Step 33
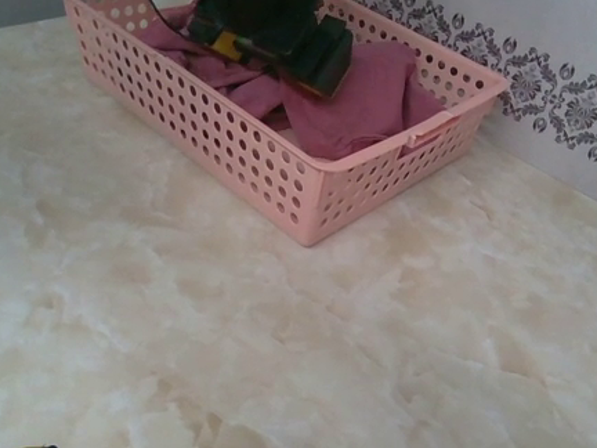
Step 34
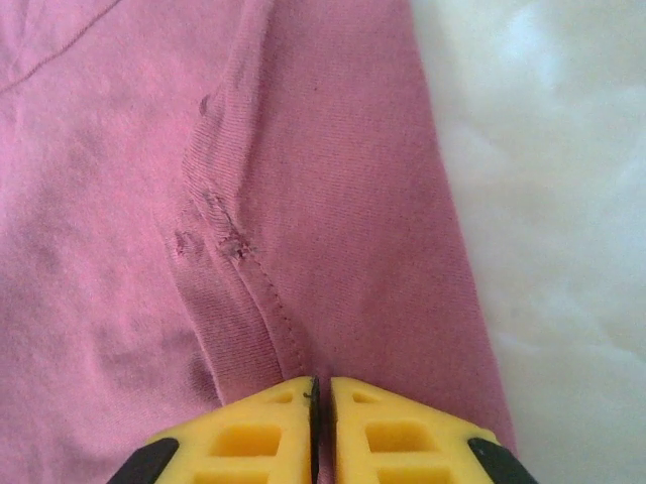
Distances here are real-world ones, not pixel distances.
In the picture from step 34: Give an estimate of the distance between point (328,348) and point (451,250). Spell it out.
three centimetres

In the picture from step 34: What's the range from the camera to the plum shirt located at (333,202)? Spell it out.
nine centimetres

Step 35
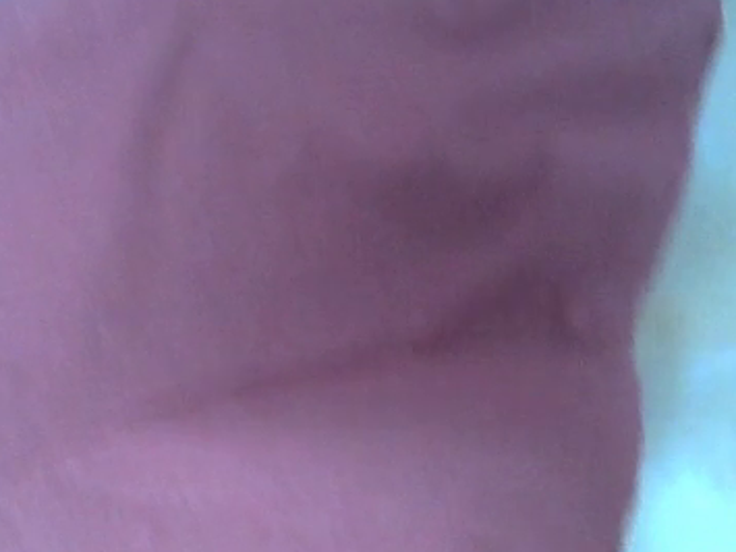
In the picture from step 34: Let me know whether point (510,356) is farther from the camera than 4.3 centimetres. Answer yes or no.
yes

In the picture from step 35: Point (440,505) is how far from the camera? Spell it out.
sixteen centimetres

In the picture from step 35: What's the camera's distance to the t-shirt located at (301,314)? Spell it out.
sixteen centimetres

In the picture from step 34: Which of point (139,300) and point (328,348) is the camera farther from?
point (139,300)

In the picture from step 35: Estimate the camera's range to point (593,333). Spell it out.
sixteen centimetres

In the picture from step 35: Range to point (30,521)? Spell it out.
seventeen centimetres

